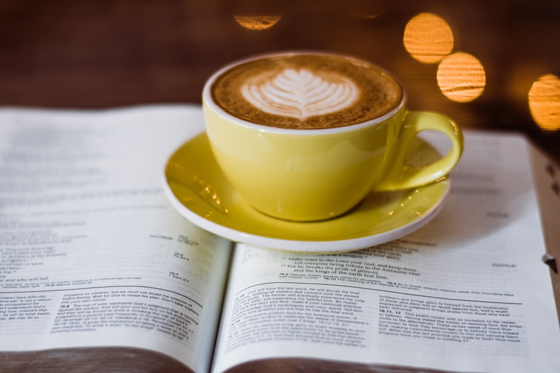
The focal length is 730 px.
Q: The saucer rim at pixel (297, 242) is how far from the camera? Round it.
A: 33 cm
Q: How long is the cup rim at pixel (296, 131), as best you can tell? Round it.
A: 10 cm
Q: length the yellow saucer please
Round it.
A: 14 cm
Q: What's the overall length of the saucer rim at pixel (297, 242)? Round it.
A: 12 cm
